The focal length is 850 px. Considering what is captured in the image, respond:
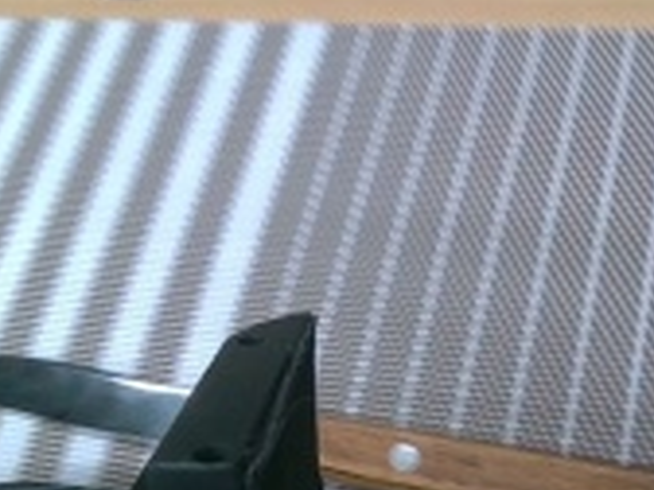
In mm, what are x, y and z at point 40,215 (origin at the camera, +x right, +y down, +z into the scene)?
(-82, -8, 259)

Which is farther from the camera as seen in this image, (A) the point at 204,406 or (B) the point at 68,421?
(B) the point at 68,421

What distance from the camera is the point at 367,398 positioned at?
0.200 meters

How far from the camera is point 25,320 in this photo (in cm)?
24.2

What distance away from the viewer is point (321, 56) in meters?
0.257

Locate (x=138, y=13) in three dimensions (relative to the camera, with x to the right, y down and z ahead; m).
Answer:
(-0.059, -0.074, 0.289)

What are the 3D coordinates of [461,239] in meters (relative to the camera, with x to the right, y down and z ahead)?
(0.034, -0.001, 0.213)

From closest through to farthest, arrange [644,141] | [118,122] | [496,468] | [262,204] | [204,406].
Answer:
[204,406]
[496,468]
[644,141]
[262,204]
[118,122]

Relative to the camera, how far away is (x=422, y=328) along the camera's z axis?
20.4cm

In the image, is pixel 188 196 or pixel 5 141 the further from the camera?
pixel 5 141

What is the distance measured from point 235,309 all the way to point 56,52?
0.121m

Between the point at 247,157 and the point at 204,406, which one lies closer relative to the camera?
the point at 204,406

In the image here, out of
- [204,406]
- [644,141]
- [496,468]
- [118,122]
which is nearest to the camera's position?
[204,406]

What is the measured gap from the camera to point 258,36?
268 mm

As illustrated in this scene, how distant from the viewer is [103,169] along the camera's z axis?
261 mm

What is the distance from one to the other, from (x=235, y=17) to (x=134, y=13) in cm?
3.7

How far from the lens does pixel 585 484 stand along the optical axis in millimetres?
167

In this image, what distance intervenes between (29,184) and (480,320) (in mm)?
145

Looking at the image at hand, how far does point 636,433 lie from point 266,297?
0.098 meters

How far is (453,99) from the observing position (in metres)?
0.235

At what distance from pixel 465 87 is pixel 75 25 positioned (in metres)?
0.136

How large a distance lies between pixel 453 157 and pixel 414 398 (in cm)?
6.8

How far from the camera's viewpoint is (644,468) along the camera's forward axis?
169 mm
